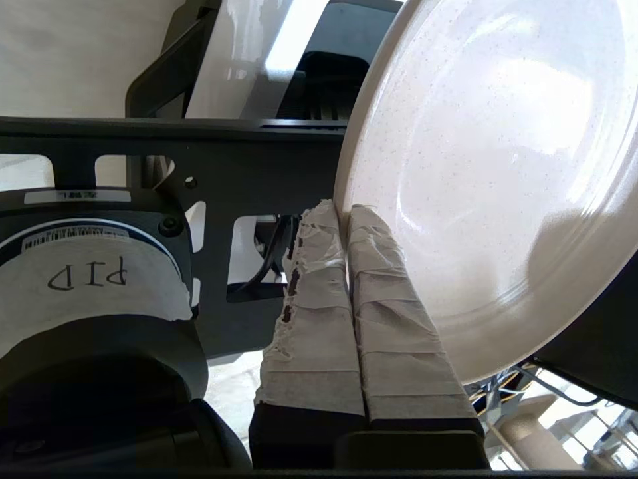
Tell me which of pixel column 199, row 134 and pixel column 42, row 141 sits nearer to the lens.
Pixel column 42, row 141
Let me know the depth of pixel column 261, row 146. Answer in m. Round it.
0.22 m
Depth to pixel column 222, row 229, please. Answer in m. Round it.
0.24 m
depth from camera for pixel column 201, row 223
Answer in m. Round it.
0.23 m
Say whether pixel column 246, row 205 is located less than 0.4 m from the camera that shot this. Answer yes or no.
Yes
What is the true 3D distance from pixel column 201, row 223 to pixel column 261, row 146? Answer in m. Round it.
0.05 m
